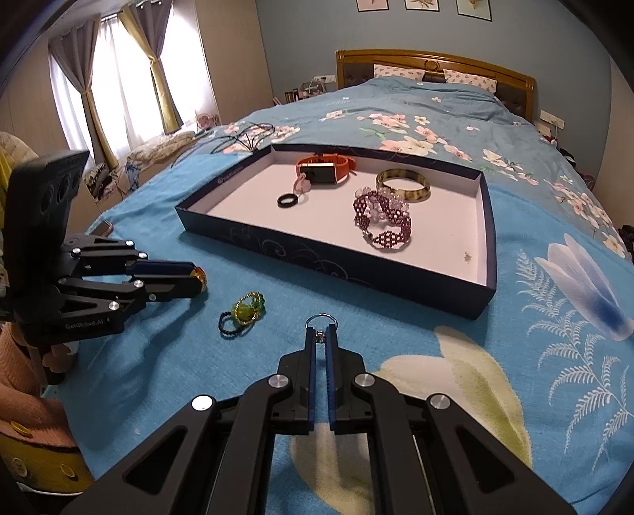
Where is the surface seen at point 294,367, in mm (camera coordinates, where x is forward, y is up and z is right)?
(90, -36, -9)

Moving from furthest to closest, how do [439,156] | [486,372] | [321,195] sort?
[439,156]
[321,195]
[486,372]

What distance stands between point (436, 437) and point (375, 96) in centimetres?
166.7

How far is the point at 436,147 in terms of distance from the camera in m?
0.486

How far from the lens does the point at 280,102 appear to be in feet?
7.750

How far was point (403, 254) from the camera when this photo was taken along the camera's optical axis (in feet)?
0.595

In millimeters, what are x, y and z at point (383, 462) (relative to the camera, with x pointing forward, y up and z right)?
(44, -45, 16)

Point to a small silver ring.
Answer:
(321, 318)

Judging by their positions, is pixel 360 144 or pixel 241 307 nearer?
pixel 241 307

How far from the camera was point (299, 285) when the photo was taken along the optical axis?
0.174 m

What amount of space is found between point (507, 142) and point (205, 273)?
1.126 meters

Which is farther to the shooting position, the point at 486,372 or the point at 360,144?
the point at 360,144

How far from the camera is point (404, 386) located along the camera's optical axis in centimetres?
11.6

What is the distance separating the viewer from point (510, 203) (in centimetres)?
20.8

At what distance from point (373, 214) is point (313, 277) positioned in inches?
3.38

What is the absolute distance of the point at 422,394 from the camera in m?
0.111

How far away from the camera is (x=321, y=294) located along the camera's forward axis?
0.545 ft

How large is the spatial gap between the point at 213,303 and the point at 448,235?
20.2 cm
